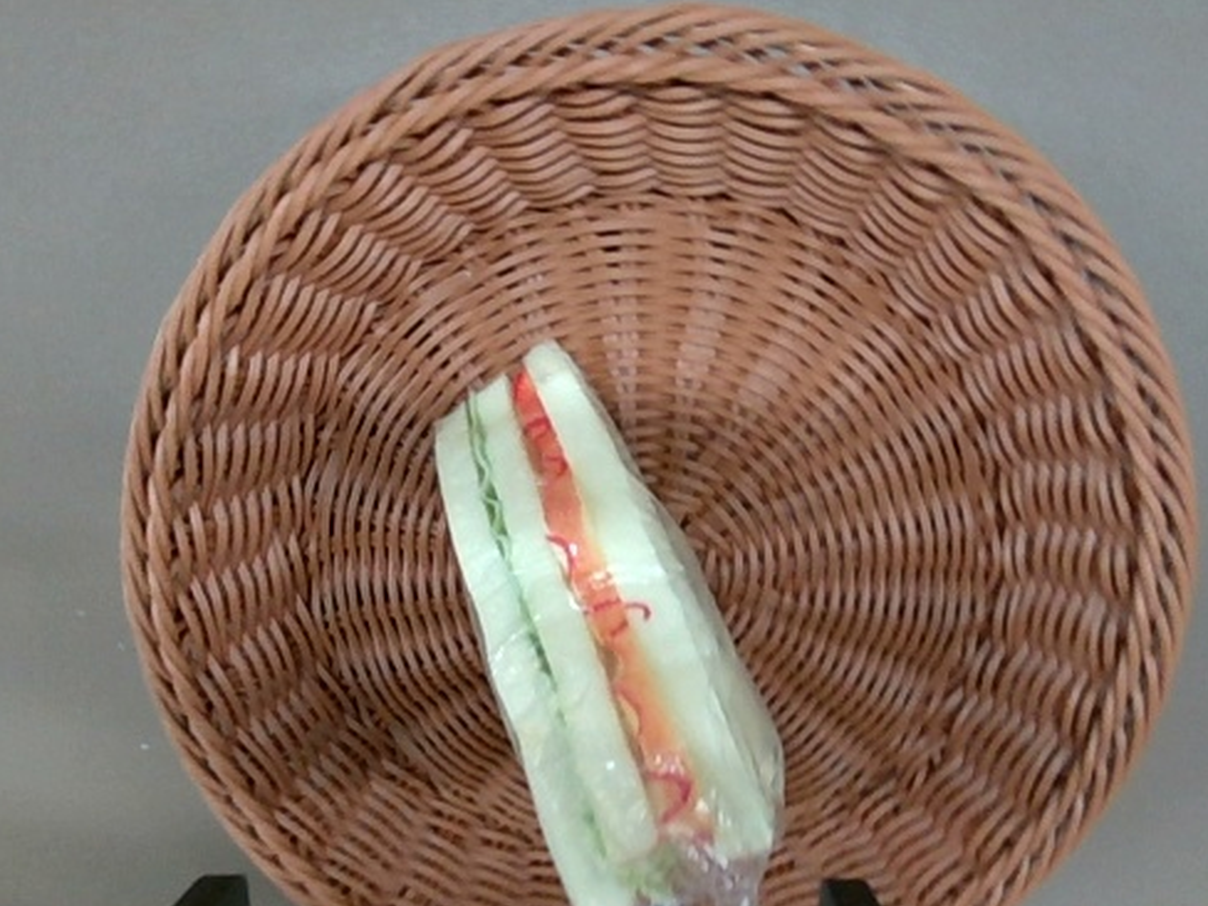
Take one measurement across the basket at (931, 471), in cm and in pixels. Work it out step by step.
Physical size ≈ 28.8 cm
Edges: (121, 553), (1191, 490)
Apparent size = √((1191 − 121)² + (553 − 490)²) = 1072 px
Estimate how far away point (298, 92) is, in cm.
27.8
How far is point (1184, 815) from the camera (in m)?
0.34
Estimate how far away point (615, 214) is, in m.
0.28
